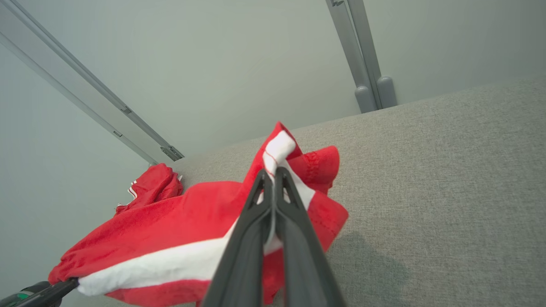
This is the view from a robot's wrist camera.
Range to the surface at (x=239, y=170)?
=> 44.0 centimetres
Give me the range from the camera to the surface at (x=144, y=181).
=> 53.1 centimetres
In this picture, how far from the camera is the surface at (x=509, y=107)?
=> 26.2 centimetres
